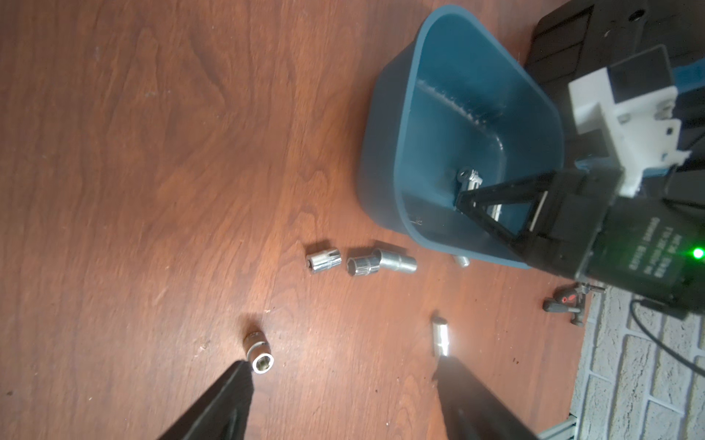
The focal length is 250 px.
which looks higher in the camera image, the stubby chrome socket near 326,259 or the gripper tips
the stubby chrome socket near 326,259
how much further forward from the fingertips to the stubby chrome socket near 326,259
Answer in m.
0.101
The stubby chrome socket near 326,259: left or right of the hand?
left
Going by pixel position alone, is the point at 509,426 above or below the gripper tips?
below
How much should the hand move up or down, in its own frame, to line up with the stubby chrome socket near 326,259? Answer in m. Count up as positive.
-0.025
